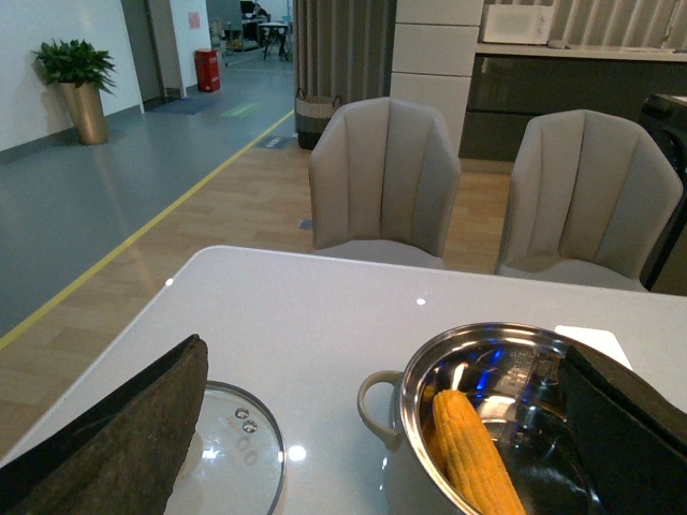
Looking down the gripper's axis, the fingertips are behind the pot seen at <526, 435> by 22.1 centimetres.
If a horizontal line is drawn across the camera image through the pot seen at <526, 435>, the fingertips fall above it.
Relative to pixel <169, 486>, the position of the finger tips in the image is higher.
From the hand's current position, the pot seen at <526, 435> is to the right.
